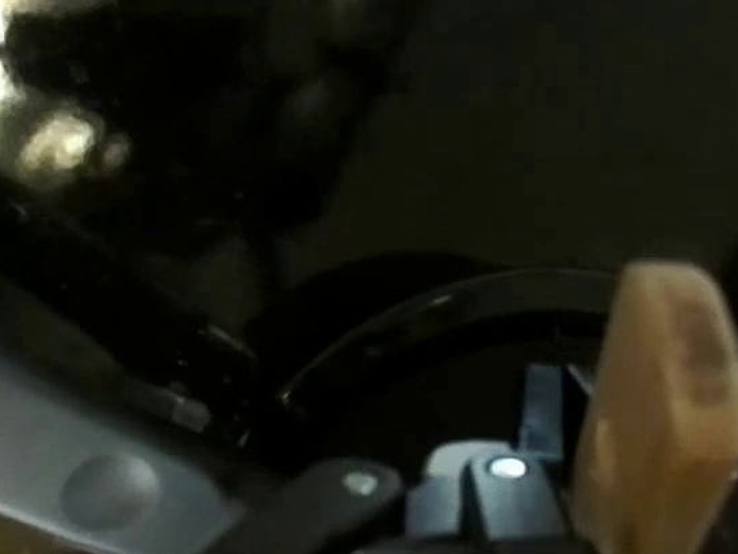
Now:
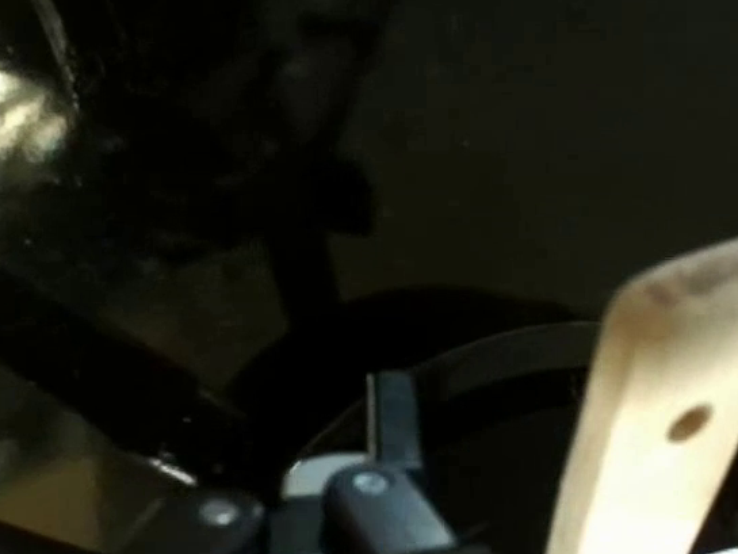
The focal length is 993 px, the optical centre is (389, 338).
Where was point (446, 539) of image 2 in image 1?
on the gripper
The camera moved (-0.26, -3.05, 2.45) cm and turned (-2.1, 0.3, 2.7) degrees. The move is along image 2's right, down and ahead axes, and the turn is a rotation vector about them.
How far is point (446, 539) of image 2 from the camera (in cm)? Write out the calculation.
Match in image 1: it moves with the camera, so can't triangulate
Depth by eye: about 11.4 cm
